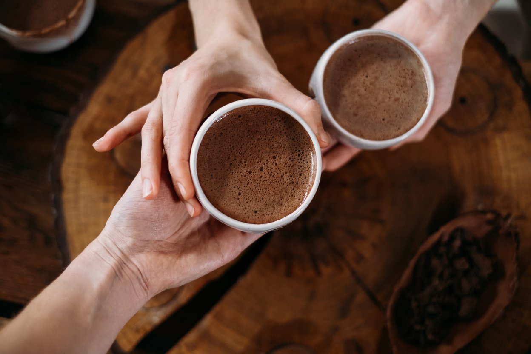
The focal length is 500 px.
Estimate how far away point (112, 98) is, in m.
0.46
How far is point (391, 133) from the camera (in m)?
0.38
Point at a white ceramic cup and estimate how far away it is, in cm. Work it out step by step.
Position in the image: (227, 218)
Edge pixels: (235, 101), (266, 231)
Size in the image = sqrt((266 - 235)**2 + (231 - 101)**2) = 134 px
Physical size ~ 8.5 cm
Distance = focal length * physical size / size in the image = 500 * 8.5 / 134 = 31.7 cm
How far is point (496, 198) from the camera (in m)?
0.47
